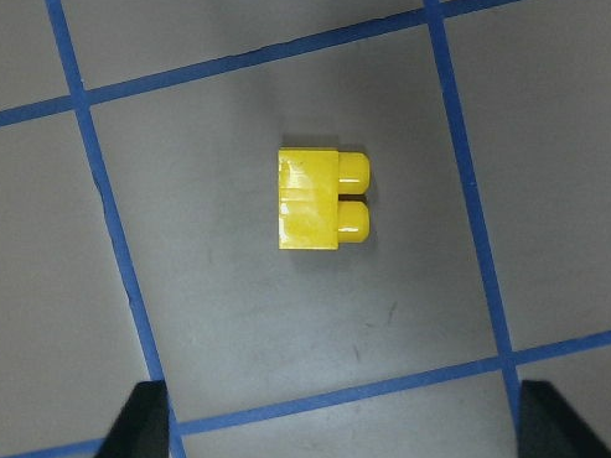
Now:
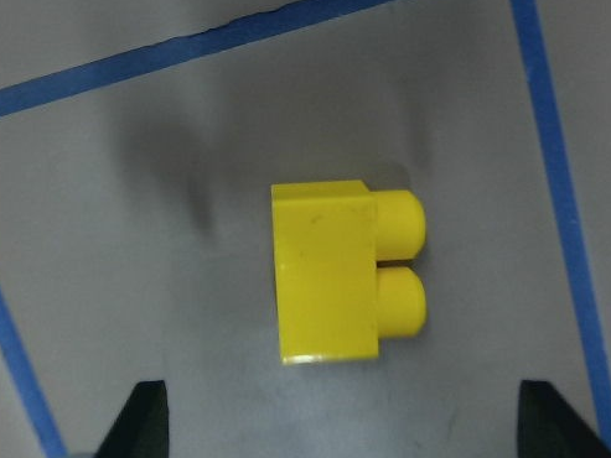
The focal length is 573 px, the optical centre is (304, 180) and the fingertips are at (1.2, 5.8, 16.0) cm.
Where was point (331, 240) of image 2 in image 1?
[311, 175]
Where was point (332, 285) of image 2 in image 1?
[311, 201]
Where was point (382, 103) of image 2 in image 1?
[350, 101]
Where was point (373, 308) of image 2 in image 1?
[335, 219]
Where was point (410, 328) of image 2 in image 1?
[360, 236]
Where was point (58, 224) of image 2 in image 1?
[152, 165]
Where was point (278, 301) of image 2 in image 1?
[279, 217]
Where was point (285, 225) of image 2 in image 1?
[283, 167]
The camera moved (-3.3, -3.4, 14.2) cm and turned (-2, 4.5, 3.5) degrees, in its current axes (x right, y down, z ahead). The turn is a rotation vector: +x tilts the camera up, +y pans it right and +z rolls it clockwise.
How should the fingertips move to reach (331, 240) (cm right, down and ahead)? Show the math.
Same point in image 1: (311, 175)
Lens distortion: small
Corrected for the turn = (311, 175) rotated by (2, -4.5, -3.5) degrees = (265, 156)
Shift in y = 156 − 240 = -84 px
Pixels from centre = 156 − 180 = -24 px
Depth = (focal length × move down − pixels from centre × move ahead) ÷ shift = (573 × (-3.4) − (-24) × 14.2) ÷ (-84) = (-1948.2 − (-340.8)) ÷ (-84) = -1607.4 ÷ (-84) = 19.1 cm
Right of the camera = (x − centre x) × depth ÷ focal length = (331 − 304) × 19.1 ÷ 573 = 0.9 cm
Down from the camera = (y − centre y) × depth ÷ focal length = (240 − 180) × 19.1 ÷ 573 = 2.0 cm
From the fingertips = (right, down, depth) − fingertips = (0.9, 2.0, 19.1) − (1.2, 5.8, 16.0) = (-0.3, -3.8, 3.1) cm
Between the fingers? no
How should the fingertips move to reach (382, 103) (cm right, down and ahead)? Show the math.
Same point in image 1: (350, 101)
Lens distortion: small
Corrected for the turn = (350, 101) rotated by (2, -4.5, -3.5) degrees = (300, 79)
Shift in x = 300 − 382 = -82 px
Pixels from centre = 300 − 304 = -4 px
Depth = (focal length × move right − pixels from centre × move ahead) ÷ shift = (573 × (-3.3) − (-4) × 14.2) ÷ (-82) = (-1890.9 − (-56.8)) ÷ (-82) = -1834.1 ÷ (-82) = 22.4 cm
Right of the camera = (x − centre x) × depth ÷ focal length = (382 − 304) × 22.4 ÷ 573 = 3.0 cm
Down from the camera = (y − centre y) × depth ÷ focal length = (103 − 180) × 22.4 ÷ 573 = -3.0 cm
From the fingertips = (right, down, depth) − fingertips = (3.0, -3.0, 22.4) − (1.2, 5.8, 16.0) = (1.8, -8.8, 6.4) cm
Between the fingers? no
